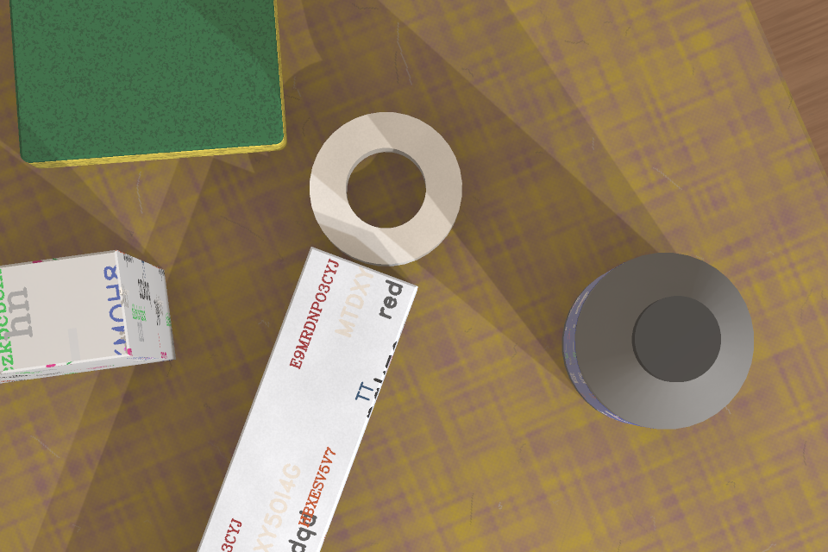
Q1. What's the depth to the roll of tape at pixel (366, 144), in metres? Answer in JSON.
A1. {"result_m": 1.077}

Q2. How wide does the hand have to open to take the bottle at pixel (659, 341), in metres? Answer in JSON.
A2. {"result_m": 0.064}

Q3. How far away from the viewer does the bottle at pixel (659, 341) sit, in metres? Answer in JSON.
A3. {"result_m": 0.940}

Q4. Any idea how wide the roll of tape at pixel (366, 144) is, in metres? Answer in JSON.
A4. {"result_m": 0.060}

